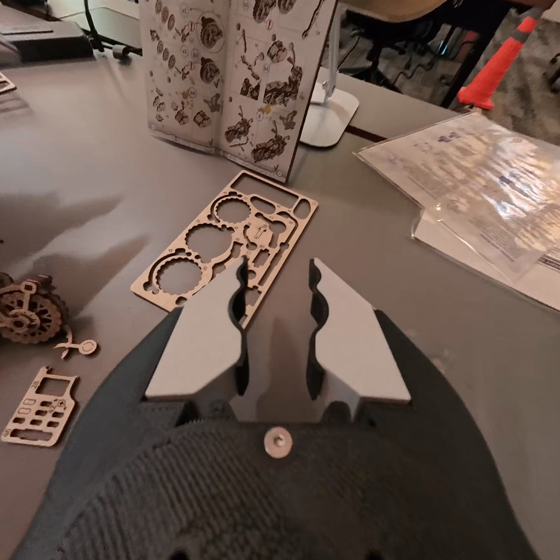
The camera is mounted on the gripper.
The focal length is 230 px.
> Give me the range from the camera to the surface at [272, 259]. Reply in plain English.
20.4 cm or so.
> depth from camera for the gear wheel @ [30, 312]
Reply in plain English.
Somewhere near 13.7 cm.
> Depth estimate for the worktop @ [402, 286], please. Reply in plain English.
Roughly 20.6 cm from the viewpoint.
> How distant is the worktop @ [402, 286] from the surface at [181, 84]? Reply in plain English.
It's about 28.5 cm.
